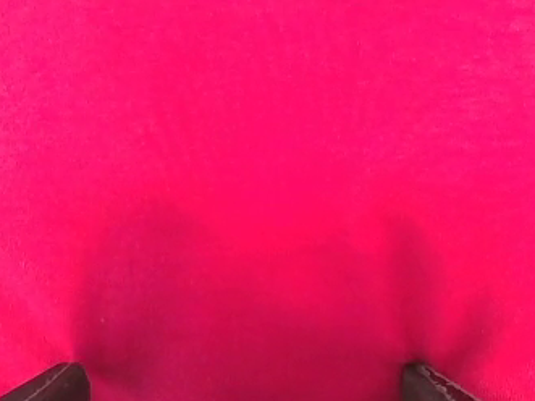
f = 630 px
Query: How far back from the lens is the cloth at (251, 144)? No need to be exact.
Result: I'd estimate 133 mm.
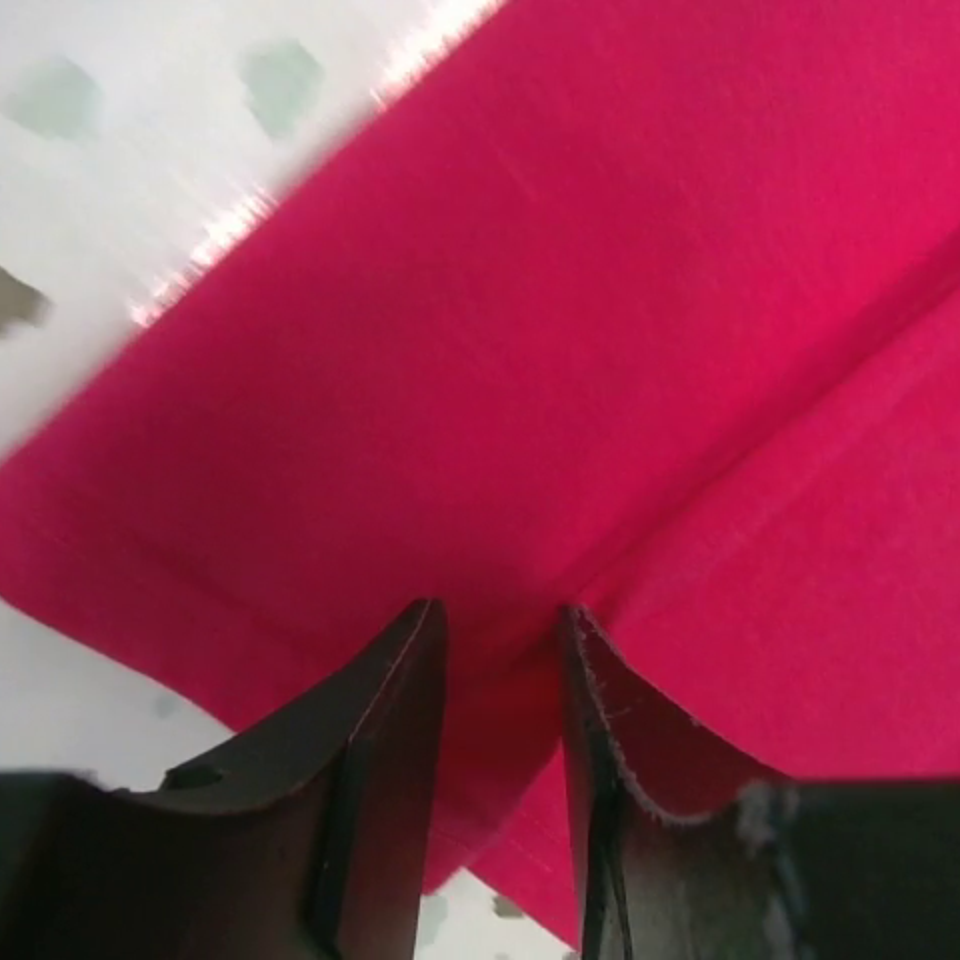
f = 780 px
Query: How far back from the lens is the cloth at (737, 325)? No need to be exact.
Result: I'd estimate 150 mm.
